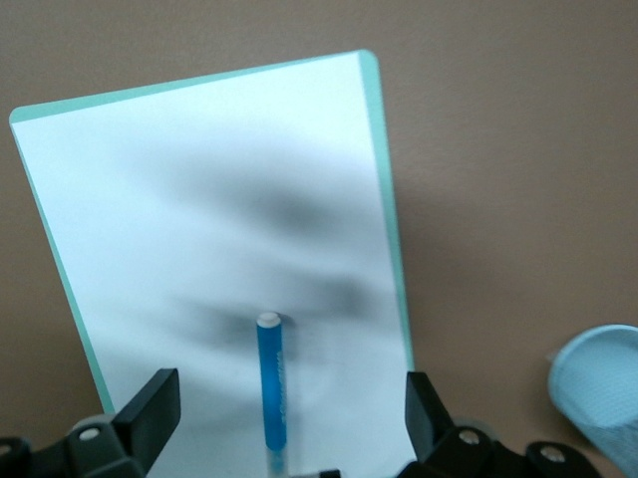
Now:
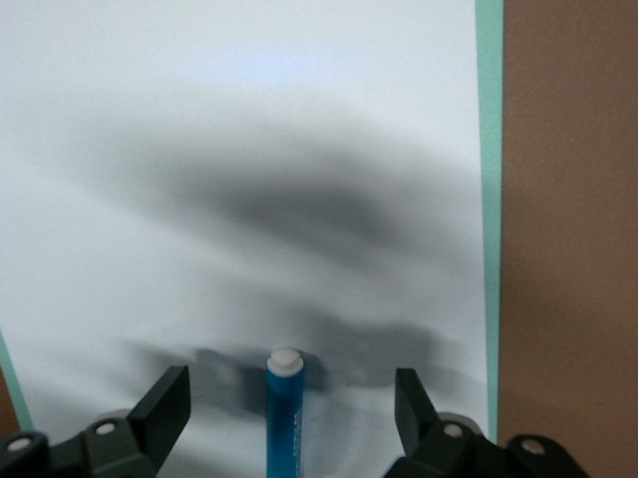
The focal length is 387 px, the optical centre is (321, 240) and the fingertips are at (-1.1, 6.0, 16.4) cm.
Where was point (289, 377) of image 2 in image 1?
[272, 327]
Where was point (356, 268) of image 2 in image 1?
[311, 242]
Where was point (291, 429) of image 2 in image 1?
[276, 362]
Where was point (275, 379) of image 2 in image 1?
[262, 330]
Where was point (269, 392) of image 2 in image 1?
[259, 338]
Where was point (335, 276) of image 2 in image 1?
[299, 248]
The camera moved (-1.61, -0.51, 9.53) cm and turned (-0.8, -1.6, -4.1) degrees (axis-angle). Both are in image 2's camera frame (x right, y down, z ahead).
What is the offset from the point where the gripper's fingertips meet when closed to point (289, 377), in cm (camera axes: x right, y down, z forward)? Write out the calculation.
In image 1: (272, 327)
Lens distortion: small
Corrected for the turn = (272, 327) rotated by (0.8, 1.6, 4.1) degrees = (277, 318)
Parallax in y = 318 - 377 = -59 px
Pixels from centre = 318 - 240 = 78 px
Depth = (focal length × move down - pixels from centre × move ahead) / parallax = (387 × (-0.51) - 78 × 9.53) / (-59) = (-197.37 - 743.34) / (-59) = -940.71 / (-59) = 15.9 cm
Right of the camera = (x - centre x) × depth / focal length = (289 - 321) × 15.9 / 387 = -1.3 cm
Down from the camera = (y - centre y) × depth / focal length = (377 - 240) × 15.9 / 387 = 5.6 cm
Offset = (right, down, depth) - fingertips = (-1.3, 5.6, 15.9) - (-1.1, 6.0, 16.4) = (-0.2, -0.4, -0.5) cm
Between the fingers? yes
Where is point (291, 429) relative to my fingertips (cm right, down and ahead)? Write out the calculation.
In image 1: (276, 362)
Lens distortion: small
Corrected for the turn = (276, 362) rotated by (0.8, 1.6, 4.1) degrees = (279, 353)
Parallax in y = 353 - 429 = -76 px
Pixels from centre = 353 - 240 = 113 px
Depth = (focal length × move down - pixels from centre × move ahead) / parallax = (387 × (-0.51) - 113 × 9.53) / (-76) = (-197.37 - 1076.89) / (-76) = -1274.26 / (-76) = 16.8 cm
Right of the camera = (x - centre x) × depth / focal length = (291 - 321) × 16.8 / 387 = -1.3 cm
Down from the camera = (y - centre y) × depth / focal length = (429 - 240) × 16.8 / 387 = 8.2 cm
Offset = (right, down, depth) - fingertips = (-1.3, 8.2, 16.8) - (-1.1, 6.0, 16.4) = (-0.2, 2.2, 0.4) cm
Between the fingers? no
